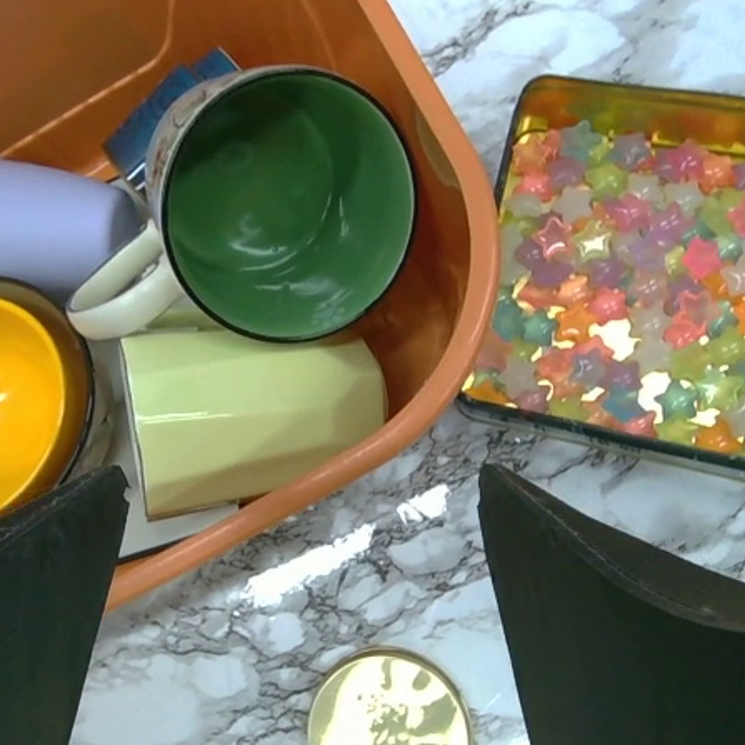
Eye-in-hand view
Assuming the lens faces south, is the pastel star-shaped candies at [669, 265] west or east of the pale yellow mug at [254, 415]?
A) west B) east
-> A) west
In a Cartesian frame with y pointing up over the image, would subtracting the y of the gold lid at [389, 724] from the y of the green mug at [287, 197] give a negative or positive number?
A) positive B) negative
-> A) positive
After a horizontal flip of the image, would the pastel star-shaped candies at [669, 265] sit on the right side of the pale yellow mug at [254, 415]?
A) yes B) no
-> B) no
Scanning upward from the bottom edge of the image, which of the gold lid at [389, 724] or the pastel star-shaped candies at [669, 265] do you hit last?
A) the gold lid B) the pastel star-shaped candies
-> B) the pastel star-shaped candies
